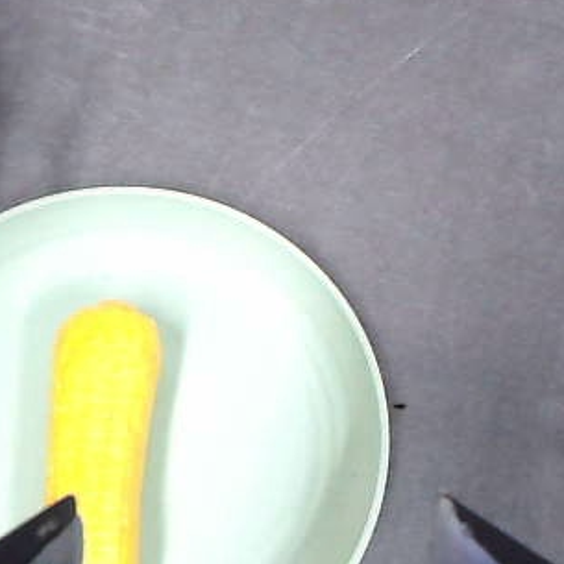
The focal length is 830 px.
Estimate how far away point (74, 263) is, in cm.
34.5
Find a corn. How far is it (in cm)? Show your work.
Pixel: (108, 472)
Opposite edges: (47, 491), (141, 497)
Span in pixels = √((141 − 47)² + (497 − 491)²) = 94 px
Actual span ≈ 3.3 cm
Depth = focal length × actual span ÷ span in pixels = 830 × 3.3 ÷ 94 = 29.1 cm
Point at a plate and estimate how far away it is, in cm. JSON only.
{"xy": [265, 452], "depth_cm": 33.4}
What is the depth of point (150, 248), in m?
0.350
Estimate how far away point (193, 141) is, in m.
0.385
